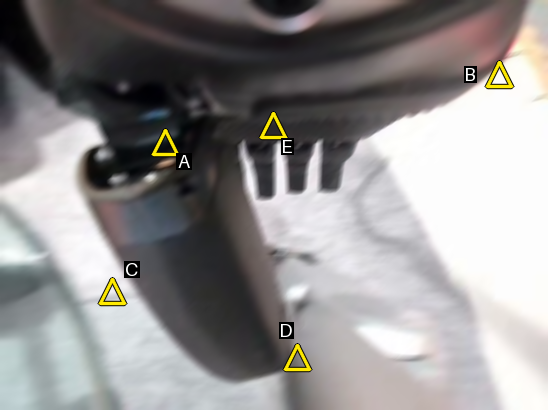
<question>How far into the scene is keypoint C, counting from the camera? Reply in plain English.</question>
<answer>46.9 cm from the camera.</answer>
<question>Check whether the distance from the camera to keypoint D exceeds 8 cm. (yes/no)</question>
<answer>Yes</answer>
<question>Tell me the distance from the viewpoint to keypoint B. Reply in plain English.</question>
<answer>Its depth is about 59.7 cm.</answer>
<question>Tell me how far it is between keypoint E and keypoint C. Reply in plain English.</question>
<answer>About 51.9 cm, straight-line.</answer>
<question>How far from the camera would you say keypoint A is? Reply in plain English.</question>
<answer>It's about 6.2 cm away.</answer>
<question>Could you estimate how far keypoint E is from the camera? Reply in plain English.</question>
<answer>Estimated at 7.0 cm.</answer>
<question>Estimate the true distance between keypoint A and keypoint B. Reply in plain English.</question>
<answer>The distance is about 83.2 cm.</answer>
